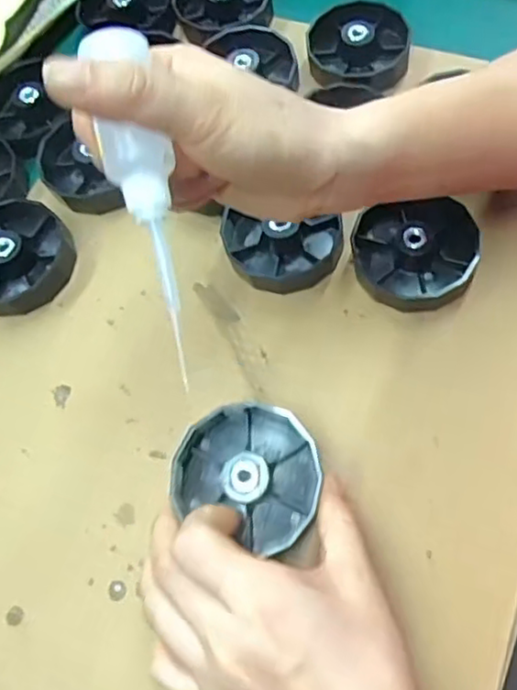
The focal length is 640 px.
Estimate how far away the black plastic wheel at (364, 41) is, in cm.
42.1
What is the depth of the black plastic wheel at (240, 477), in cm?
30.1
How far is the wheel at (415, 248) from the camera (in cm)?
35.3
